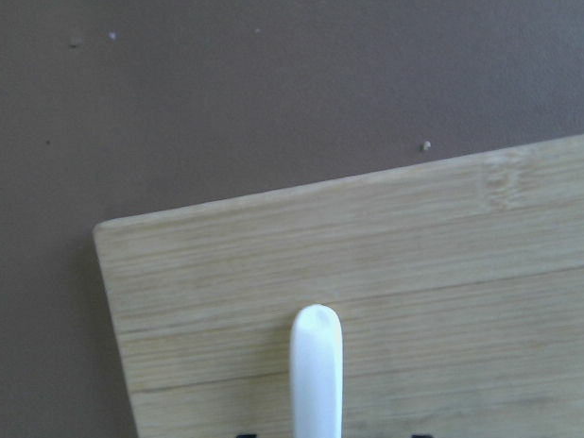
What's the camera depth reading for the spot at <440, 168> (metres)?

It's 0.14 metres away.

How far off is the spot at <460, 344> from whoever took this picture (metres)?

Somewhere near 0.15 metres.

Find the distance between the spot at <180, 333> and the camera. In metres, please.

0.16 metres or so.

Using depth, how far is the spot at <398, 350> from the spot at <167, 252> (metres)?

approx 0.09 metres

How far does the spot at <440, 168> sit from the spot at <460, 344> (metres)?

approx 0.06 metres

